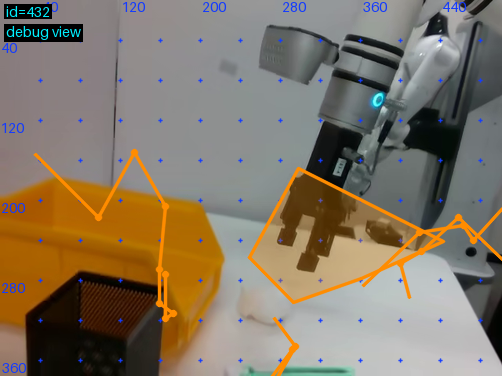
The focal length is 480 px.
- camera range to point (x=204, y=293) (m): 0.495
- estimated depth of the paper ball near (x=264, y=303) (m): 0.529
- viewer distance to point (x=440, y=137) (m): 1.889
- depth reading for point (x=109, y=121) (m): 0.837
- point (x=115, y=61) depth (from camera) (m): 0.819
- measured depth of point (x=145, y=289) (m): 0.369
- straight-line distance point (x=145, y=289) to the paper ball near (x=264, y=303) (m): 0.194
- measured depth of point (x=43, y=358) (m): 0.317
